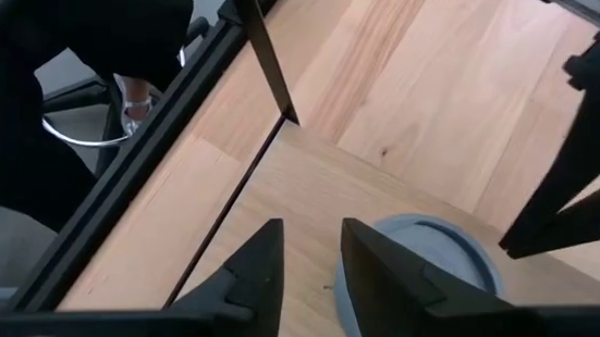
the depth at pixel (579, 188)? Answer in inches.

Approximately 4.9 in.

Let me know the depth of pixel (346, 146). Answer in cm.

Close to 23.8 cm.

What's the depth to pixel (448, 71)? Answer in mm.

Depth: 251 mm.

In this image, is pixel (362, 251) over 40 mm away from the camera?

Yes.

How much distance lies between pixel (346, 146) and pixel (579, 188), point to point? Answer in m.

0.132 m or so.

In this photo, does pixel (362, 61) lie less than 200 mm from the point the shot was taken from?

No.

